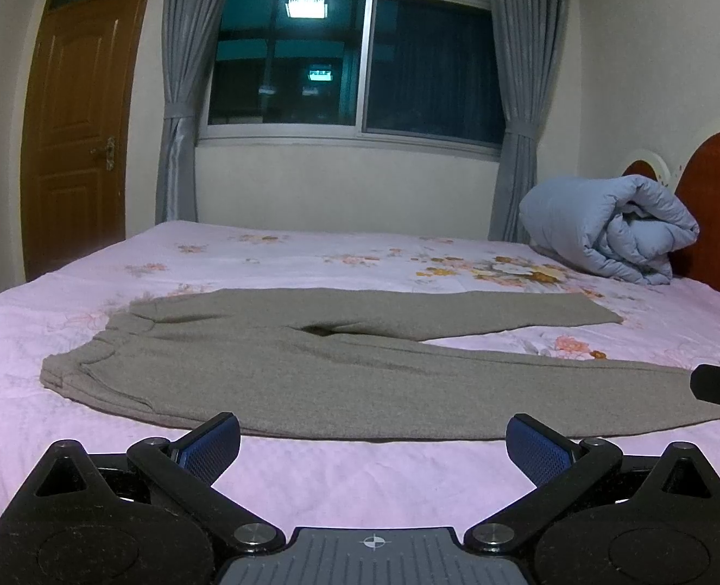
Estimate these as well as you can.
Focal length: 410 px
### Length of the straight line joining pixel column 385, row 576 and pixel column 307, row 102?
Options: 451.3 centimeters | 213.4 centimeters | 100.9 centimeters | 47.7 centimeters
213.4 centimeters

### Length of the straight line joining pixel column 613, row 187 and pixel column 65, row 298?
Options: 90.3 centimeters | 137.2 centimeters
137.2 centimeters

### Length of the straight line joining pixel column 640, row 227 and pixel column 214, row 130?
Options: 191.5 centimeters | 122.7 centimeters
191.5 centimeters

